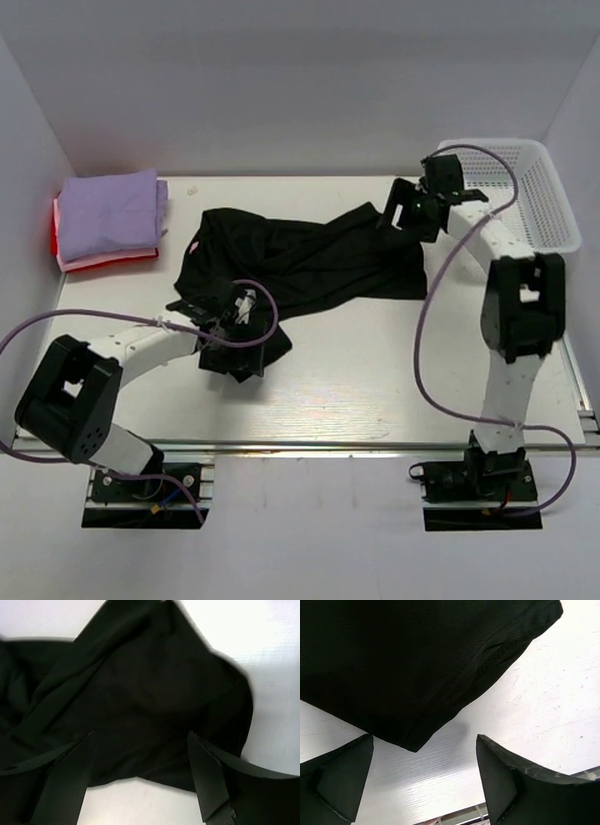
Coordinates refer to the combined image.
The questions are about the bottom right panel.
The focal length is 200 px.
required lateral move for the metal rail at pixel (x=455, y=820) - right
